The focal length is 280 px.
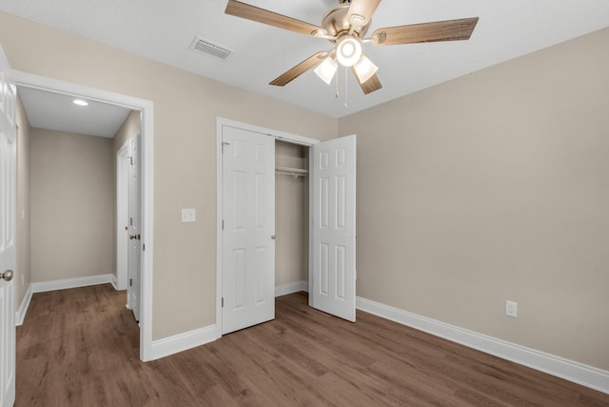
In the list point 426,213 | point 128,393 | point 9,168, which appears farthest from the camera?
point 426,213

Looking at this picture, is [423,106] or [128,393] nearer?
[128,393]

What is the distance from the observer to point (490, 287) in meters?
2.56

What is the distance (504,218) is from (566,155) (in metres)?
0.64

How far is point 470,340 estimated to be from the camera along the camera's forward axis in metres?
2.65

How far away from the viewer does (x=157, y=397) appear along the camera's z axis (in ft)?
6.33

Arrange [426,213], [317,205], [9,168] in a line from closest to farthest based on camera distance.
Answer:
1. [9,168]
2. [426,213]
3. [317,205]

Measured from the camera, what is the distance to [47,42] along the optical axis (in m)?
1.98

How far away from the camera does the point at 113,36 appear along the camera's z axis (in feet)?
6.91

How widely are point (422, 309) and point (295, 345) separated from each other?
141 cm

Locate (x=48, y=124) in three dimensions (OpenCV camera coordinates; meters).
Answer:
(-3.80, -1.17, 4.18)

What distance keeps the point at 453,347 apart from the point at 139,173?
3521 mm

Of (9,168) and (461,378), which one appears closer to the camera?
(9,168)

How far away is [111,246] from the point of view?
4926mm

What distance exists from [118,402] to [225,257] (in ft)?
4.48

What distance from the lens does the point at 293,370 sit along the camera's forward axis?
89.3 inches

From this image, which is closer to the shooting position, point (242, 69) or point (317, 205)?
point (242, 69)

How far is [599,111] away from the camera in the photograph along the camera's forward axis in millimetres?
2064

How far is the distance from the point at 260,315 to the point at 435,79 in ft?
10.1

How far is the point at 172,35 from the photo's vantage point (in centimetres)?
210

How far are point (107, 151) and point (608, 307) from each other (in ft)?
21.4

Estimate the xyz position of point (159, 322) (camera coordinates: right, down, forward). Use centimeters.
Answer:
(-126, 103, 246)

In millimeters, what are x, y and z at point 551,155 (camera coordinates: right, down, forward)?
(1978, -381, 2262)
